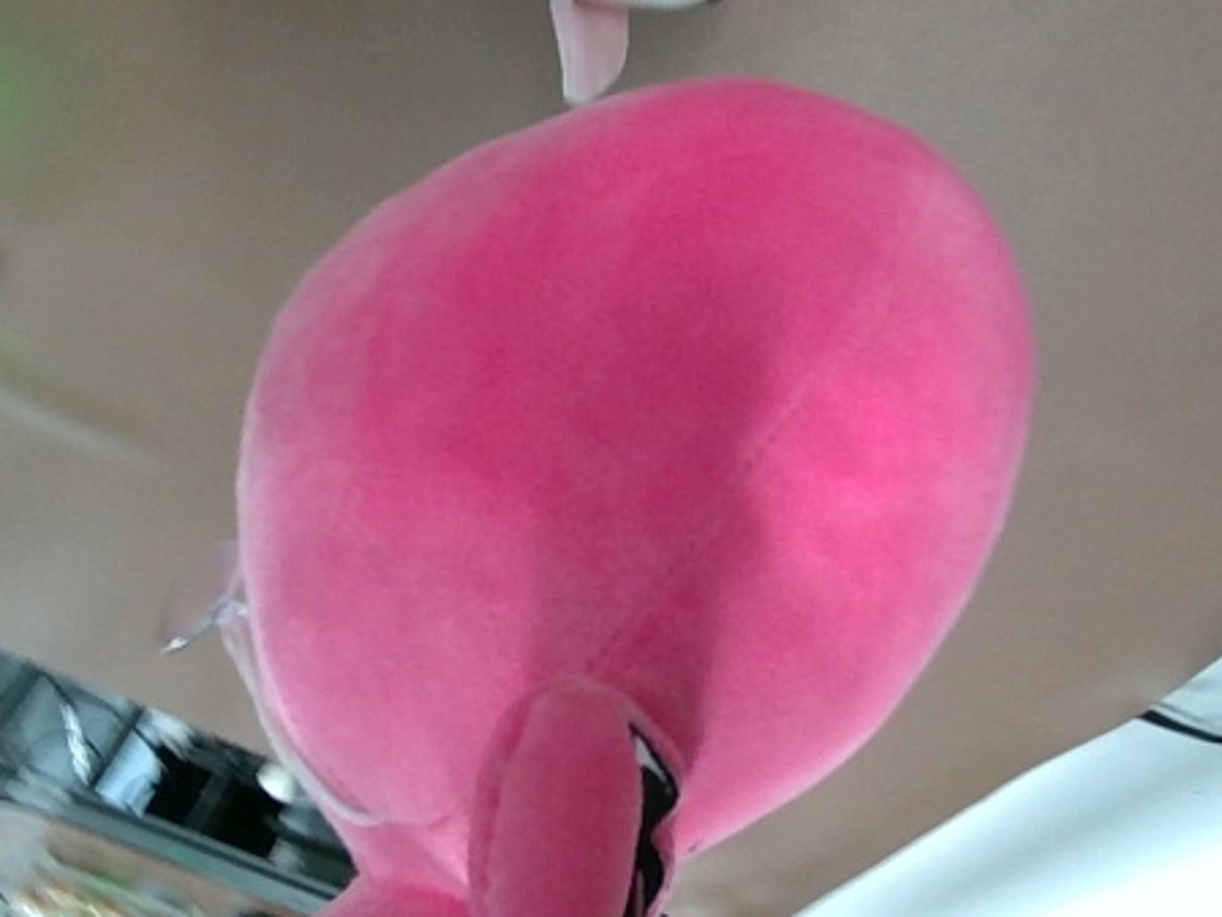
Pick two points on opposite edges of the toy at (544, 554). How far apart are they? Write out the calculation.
Real span ≈ 13.3 cm
Endpoints: (261, 363), (845, 757)
Span in pixels = √((845 - 261)² + (757 - 363)²) = 704 px
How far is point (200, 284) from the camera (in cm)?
73.2
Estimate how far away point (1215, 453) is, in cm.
60.8
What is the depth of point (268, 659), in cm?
19.5
